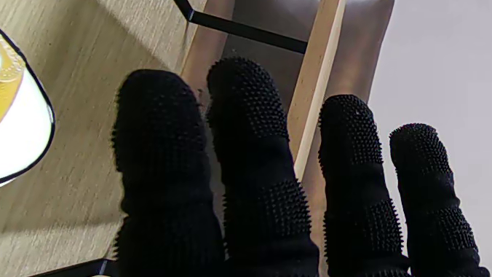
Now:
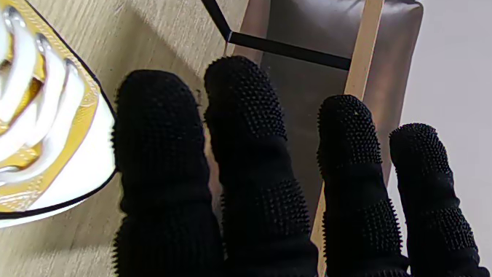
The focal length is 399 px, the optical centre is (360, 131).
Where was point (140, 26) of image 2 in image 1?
[85, 0]
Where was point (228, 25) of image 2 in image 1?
[189, 3]
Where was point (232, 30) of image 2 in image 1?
[194, 9]
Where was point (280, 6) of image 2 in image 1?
out of view
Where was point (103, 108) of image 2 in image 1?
[29, 85]
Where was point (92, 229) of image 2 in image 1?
[28, 211]
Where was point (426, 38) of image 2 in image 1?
[396, 28]
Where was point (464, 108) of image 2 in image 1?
[431, 101]
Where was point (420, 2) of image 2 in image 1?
out of view
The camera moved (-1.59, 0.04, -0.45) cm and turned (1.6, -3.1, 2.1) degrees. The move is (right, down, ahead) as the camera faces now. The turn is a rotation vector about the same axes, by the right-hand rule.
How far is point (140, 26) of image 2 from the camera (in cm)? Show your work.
Same point in image 1: (85, 0)
Lens distortion: small
Corrected for the turn = (85, 0) rotated by (-1.6, 3.1, -2.1) degrees = (114, 26)
Shift in x = 114 - 140 = -26 px
Pixels from centre = 114 - 360 = -246 px
Depth = (focal length × move right - pixels from centre × move ahead) / shift = (399 × (-1.59) - (-246) × (-0.45)) / (-26) = (-634.41 - 110.7) / (-26) = -745.11 / (-26) = 28.7 cm
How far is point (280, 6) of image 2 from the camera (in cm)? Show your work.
Same point in image 1: out of view, so can't triangulate
Estimated depth ≈ 50.8 cm
